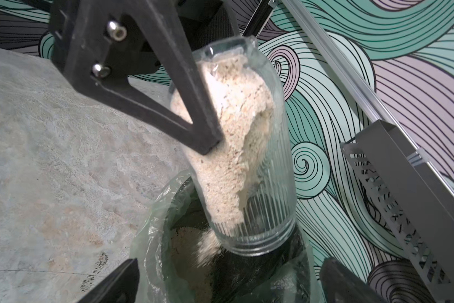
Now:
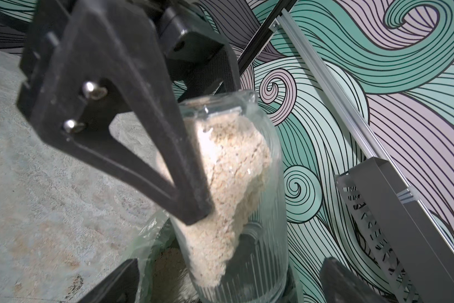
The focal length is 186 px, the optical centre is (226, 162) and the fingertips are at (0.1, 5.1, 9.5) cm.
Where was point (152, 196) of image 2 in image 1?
[171, 132]
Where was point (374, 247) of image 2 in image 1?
[383, 211]
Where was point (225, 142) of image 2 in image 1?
[230, 81]
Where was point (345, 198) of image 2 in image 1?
[352, 164]
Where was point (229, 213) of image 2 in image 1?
[239, 145]
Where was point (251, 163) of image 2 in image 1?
[255, 99]
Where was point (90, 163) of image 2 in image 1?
[116, 107]
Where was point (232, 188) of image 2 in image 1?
[239, 120]
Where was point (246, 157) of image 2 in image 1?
[250, 93]
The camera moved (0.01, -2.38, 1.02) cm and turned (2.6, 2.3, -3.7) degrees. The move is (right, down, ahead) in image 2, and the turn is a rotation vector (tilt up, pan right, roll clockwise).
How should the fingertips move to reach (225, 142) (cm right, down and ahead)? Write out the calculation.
Same point in image 1: (230, 81)
Lens distortion: small, but non-square pixels can throw off triangulation
Depth ~ 8.1 cm
Right of the camera = (x - centre x) * depth / focal length = (225 - 226) * 8.1 / 186 = 0.0 cm
Down from the camera = (y - centre y) * depth / focal length = (142 - 162) * 8.1 / 186 = -0.9 cm
Offset = (right, down, depth) - fingertips = (0.0, -0.9, 8.1) - (0.1, 5.1, 9.5) = (-0.1, -6.0, -1.4) cm
Is that point where the fingertips would close? no
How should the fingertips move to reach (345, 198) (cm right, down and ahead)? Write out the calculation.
Same point in image 1: (352, 164)
Lens distortion: small, but non-square pixels can throw off triangulation
Depth ~ 28.9 cm
Right of the camera ~ 18.4 cm
Down from the camera ~ 5.2 cm
Offset = (right, down, depth) - fingertips = (18.4, 5.2, 28.9) - (0.1, 5.1, 9.5) = (18.3, 0.1, 19.4) cm
Is that point where the fingertips would close? no
